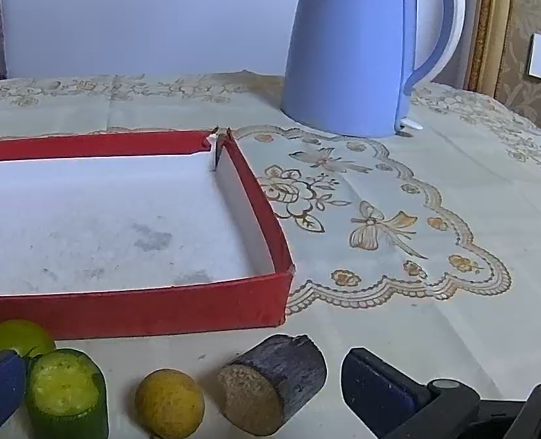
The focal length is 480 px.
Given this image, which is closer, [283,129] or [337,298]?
[337,298]

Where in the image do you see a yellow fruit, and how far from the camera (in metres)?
[169,403], 0.179 metres

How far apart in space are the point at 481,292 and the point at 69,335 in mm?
257

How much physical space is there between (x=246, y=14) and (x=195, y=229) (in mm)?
899

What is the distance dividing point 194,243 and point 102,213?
2.85 inches

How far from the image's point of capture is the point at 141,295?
0.22 m

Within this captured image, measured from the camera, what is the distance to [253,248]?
305 millimetres

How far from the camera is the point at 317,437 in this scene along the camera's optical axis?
0.20m

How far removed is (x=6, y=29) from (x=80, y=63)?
0.857 ft

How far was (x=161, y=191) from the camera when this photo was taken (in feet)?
1.19

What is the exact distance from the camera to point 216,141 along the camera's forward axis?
0.39 metres

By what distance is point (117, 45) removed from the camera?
116.0 centimetres

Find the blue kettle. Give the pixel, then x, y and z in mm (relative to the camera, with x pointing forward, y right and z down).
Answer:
[359,36], at (500, 101, -195)

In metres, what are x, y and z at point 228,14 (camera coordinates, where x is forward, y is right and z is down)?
(1.088, -0.086, -0.483)

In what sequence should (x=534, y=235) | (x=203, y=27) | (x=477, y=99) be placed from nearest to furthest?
(x=534, y=235) < (x=477, y=99) < (x=203, y=27)

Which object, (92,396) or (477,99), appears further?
(477,99)

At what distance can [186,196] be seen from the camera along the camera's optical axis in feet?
1.18

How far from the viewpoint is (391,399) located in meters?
0.11

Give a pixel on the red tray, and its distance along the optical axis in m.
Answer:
(24, 309), 0.201 m

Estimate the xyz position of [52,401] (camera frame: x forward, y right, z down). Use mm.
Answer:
(158, -78, 67)
